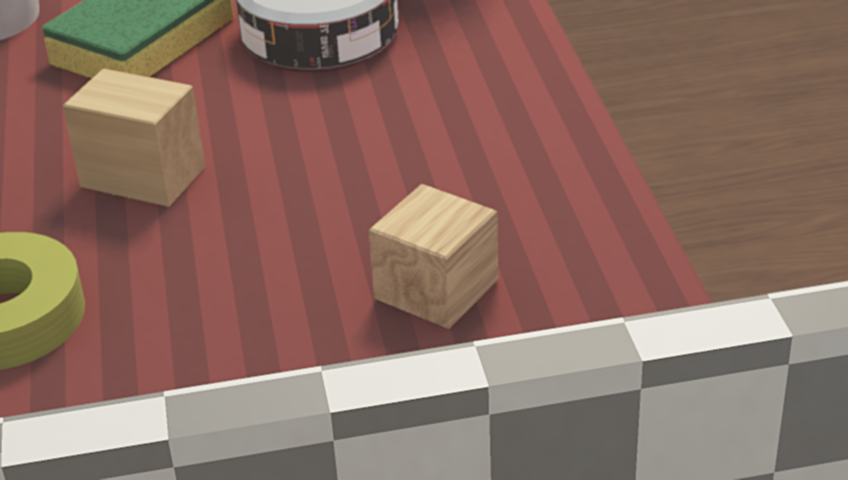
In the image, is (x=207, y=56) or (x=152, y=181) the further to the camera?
(x=207, y=56)

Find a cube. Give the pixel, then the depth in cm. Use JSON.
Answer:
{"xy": [434, 255], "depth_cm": 61.3}

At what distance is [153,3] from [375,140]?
160 millimetres

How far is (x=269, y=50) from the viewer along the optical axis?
79.8 cm

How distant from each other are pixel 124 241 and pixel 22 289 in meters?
0.05

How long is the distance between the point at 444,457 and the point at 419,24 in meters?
0.42

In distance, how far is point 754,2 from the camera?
218.4 centimetres

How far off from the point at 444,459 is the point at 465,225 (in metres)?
0.18

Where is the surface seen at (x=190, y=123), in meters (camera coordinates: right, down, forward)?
(-0.108, -0.054, 0.713)

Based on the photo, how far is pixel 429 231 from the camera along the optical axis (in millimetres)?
624

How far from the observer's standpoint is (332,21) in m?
0.78

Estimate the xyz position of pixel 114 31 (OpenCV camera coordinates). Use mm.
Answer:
(-161, -108, 797)

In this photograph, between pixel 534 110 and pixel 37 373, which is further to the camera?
pixel 534 110

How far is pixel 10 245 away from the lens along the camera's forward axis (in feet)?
2.17

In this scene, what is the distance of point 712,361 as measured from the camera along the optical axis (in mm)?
454

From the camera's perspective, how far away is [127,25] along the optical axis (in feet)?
2.63

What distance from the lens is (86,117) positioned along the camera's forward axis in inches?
27.46

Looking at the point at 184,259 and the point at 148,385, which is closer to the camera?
the point at 148,385
